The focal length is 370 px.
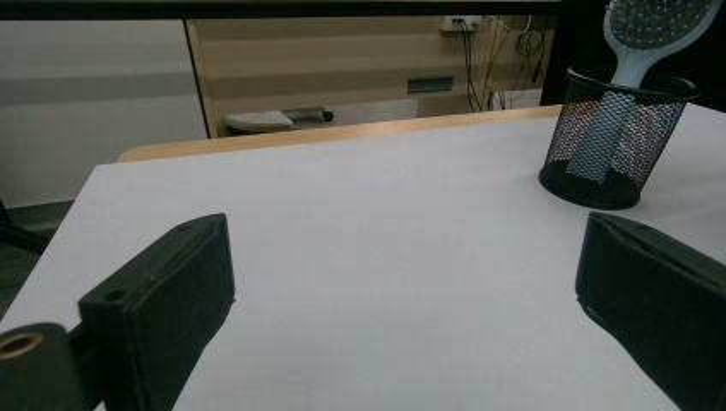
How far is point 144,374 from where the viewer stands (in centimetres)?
6.0

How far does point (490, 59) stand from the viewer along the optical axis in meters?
1.57

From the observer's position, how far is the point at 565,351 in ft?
0.62

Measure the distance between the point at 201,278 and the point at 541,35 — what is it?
187.5 cm

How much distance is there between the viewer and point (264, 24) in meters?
1.25

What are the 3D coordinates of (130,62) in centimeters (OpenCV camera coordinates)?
(-72.7, -44.8, 115.2)

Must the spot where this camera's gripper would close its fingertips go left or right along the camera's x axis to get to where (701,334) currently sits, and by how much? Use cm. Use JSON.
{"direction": "right", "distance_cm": 4.6}

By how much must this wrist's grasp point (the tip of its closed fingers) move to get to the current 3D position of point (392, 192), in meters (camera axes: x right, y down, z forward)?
(0.016, -0.019, 0.211)

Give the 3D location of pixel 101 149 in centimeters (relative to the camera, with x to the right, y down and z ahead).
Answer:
(-88.3, -18.8, 124.3)

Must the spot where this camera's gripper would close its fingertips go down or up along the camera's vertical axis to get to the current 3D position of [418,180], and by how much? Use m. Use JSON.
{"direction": "up", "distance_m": 0.031}

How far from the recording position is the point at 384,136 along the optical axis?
43.4 cm

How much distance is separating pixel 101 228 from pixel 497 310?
0.28m

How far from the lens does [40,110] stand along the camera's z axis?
44.39 inches

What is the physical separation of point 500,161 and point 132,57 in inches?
48.25

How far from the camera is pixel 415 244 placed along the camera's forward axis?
263 mm

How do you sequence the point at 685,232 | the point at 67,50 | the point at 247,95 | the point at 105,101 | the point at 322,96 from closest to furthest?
the point at 685,232
the point at 67,50
the point at 105,101
the point at 247,95
the point at 322,96

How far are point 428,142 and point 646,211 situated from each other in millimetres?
211

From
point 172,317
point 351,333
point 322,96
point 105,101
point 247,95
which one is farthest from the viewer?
point 322,96

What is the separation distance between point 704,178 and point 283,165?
409 mm

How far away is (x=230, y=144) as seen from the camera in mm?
448

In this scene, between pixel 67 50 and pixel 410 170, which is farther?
pixel 67 50

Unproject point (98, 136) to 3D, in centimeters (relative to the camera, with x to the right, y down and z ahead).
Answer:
(-87.7, -23.0, 121.9)

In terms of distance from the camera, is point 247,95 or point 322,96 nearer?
point 247,95

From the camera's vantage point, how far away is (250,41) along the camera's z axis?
4.142ft

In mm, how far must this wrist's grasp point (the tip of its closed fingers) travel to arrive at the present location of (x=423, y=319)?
110

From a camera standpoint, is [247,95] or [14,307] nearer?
[14,307]

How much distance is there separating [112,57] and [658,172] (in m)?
1.37
